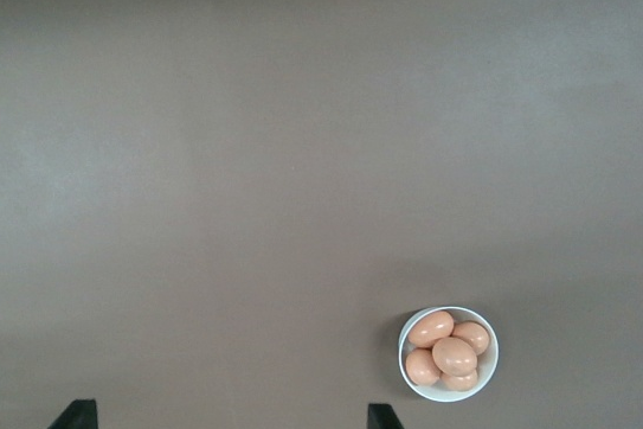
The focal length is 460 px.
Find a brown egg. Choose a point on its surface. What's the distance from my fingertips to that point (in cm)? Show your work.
Where the fingertips would meet: pixel (236, 413), depth: about 16.4 cm
Brown egg: pixel (436, 326), depth: about 54.3 cm
Ahead = object depth - fingertip depth = 54.3 - 16.4 = 37.9 cm
Right of the fingertips: about 21.2 cm
Down from the fingertips: about 3.6 cm
Distance = sqrt(ahead^2 + right^2 + down^2) = sqrt(37.9^2 + 21.2^2 + 3.6^2) = 43.6 cm
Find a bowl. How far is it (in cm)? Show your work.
Location: (436, 392)
Opposite edges: (399, 354), (497, 354)
Size in the image = 497 - 399 = 98 px
Actual size: about 11.4 cm
Depth = focal length * actual size / size in the image = 460 * 11.4 / 98 = 53.5 cm
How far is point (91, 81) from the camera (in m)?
0.56
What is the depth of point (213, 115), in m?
0.56
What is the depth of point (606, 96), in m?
0.54
